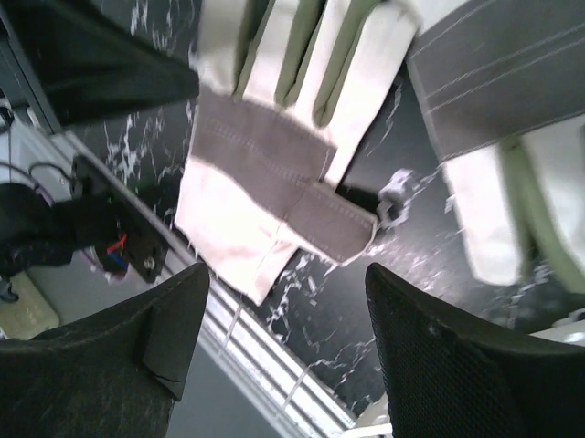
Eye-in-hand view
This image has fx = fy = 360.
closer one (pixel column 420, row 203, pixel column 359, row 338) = pixel column 420, row 203
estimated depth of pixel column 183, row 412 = 47.5 centimeters
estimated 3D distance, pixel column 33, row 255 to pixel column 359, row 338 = 32.3 centimeters
